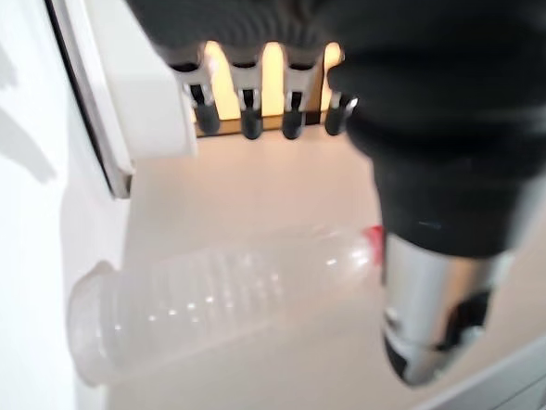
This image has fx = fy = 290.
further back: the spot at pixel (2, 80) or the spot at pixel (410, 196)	spot at pixel (2, 80)
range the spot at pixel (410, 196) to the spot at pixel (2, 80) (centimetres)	21.2
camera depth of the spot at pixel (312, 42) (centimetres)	9.1
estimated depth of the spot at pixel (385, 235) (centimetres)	7.8
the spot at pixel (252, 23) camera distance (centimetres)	8.4
